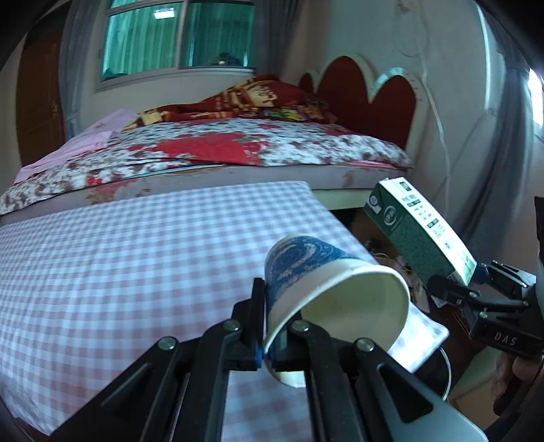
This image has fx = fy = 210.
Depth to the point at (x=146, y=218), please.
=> Approximately 391 mm.
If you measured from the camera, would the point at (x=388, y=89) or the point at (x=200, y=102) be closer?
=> The point at (x=388, y=89).
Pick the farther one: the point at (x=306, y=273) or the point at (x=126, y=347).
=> The point at (x=126, y=347).
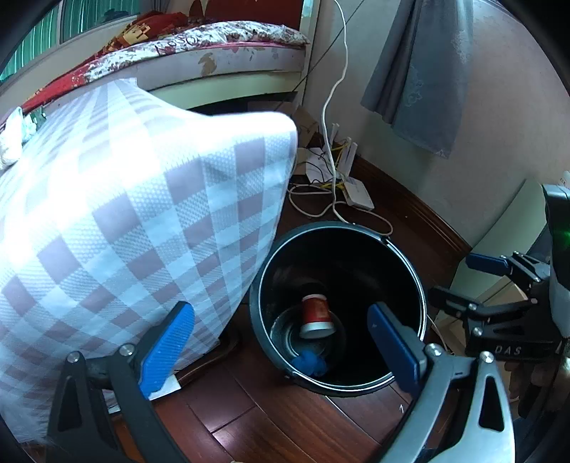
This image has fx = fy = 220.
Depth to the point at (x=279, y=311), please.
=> Approximately 439 mm.
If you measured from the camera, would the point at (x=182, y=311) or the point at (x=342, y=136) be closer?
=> The point at (x=182, y=311).
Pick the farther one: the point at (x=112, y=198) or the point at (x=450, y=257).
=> The point at (x=450, y=257).
